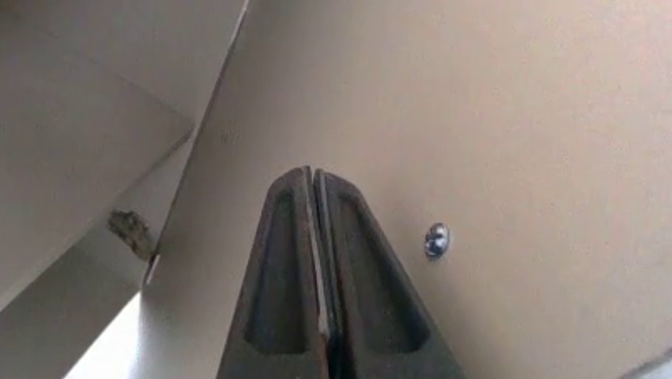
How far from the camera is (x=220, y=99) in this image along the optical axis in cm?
45.5

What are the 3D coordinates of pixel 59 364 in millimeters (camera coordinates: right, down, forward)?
(-293, 185, 536)

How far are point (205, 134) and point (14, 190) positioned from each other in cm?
17.4

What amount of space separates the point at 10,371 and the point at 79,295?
0.112m

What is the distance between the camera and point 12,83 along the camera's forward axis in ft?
1.377

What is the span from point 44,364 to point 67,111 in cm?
28.2

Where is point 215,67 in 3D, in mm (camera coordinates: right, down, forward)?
(-104, -103, 459)

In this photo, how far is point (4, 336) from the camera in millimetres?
527

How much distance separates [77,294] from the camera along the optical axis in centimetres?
59.7

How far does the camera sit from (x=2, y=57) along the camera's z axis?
432 mm

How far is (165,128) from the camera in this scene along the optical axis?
476 millimetres

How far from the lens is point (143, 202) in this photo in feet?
1.845

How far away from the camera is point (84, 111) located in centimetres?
43.9

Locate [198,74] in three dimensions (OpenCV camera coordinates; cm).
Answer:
(-12.1, -10.0, 46.8)

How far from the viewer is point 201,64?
46.1cm
